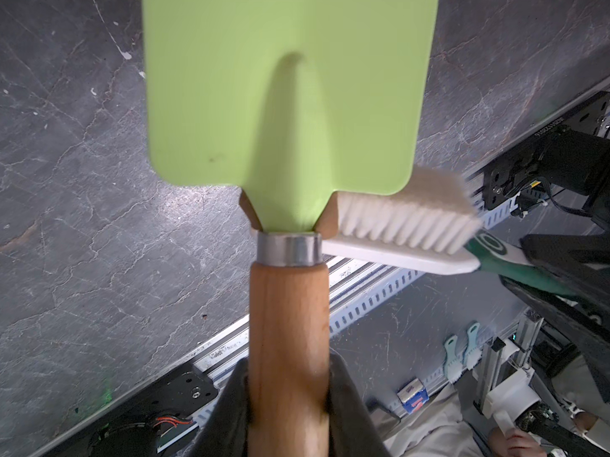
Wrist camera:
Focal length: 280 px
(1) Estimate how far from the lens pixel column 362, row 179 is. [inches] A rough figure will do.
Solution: Around 3 in.
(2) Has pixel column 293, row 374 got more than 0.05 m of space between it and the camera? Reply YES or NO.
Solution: YES.
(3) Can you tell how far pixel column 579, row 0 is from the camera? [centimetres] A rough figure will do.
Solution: It's roughly 29 cm from the lens.
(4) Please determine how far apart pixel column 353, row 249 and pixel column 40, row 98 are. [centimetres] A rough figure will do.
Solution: About 19 cm apart.
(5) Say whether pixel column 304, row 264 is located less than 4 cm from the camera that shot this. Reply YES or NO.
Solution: NO.
